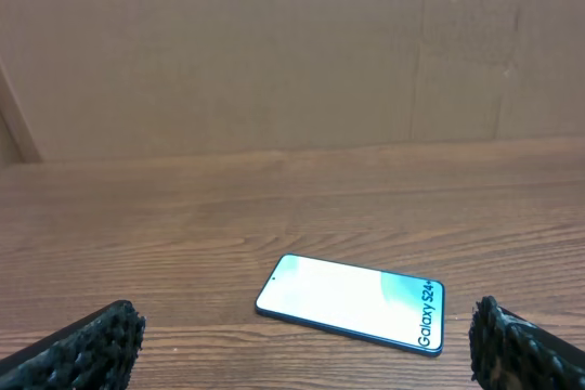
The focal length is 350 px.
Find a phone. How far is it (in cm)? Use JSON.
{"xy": [371, 304], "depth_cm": 29.9}
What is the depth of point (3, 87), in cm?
56.7
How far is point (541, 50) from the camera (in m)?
0.544
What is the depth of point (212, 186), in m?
0.516
